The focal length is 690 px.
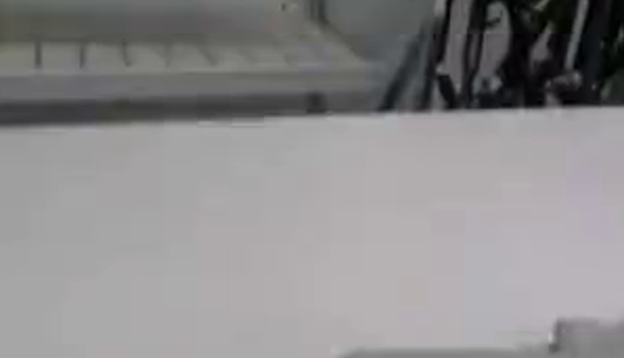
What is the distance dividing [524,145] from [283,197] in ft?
0.806

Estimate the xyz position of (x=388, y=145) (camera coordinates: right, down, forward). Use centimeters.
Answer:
(6.3, -2.6, 57.6)

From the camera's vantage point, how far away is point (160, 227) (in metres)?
0.426

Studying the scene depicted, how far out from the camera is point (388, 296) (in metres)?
0.368

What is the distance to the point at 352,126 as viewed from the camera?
0.611m

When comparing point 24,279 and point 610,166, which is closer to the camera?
point 24,279

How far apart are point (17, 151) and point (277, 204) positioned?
0.201 meters

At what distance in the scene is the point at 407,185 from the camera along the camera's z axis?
20.00 inches

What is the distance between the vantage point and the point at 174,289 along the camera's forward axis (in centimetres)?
36.3

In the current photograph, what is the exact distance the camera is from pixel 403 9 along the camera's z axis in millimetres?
1384

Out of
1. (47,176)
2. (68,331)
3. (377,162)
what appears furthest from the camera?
(377,162)

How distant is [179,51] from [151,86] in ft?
0.438

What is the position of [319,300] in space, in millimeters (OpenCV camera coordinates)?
(4, 64, 360)

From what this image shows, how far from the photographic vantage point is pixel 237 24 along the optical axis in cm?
123.6

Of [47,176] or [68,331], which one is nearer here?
[68,331]

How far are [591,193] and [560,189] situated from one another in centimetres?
2.4

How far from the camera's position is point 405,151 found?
56.9 cm

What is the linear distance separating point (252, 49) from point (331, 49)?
5.11 inches

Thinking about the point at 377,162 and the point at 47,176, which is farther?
the point at 377,162

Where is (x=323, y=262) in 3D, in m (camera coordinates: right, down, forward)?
(0.007, 0.049, 0.398)

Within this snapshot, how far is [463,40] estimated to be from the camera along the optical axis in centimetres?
124.5

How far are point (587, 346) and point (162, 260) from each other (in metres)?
0.230

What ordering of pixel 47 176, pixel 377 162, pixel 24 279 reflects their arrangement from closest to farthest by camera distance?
pixel 24 279 < pixel 47 176 < pixel 377 162
